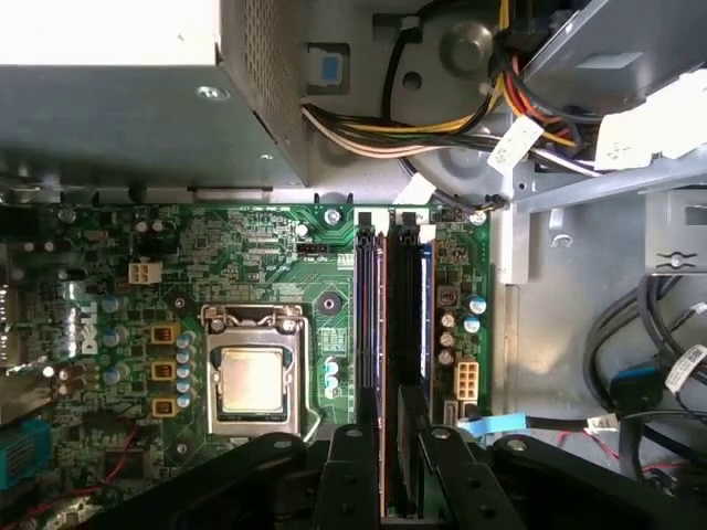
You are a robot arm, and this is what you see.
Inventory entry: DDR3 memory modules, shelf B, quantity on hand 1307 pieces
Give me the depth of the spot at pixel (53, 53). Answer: 2.9 inches
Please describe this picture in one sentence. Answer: A black gripper reaches into an open computer case, over a green motherboard with a bare processor, memory modules and bundles of cables around it.
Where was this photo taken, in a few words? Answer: Inside an open desktop computer case
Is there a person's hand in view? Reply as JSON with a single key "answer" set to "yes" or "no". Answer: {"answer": "no"}
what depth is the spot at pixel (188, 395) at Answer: 8.6 inches
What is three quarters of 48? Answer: 36
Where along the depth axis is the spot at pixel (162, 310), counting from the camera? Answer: 8.6 inches
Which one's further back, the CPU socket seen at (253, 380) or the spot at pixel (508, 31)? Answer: the CPU socket seen at (253, 380)
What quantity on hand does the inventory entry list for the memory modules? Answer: 1307 pieces
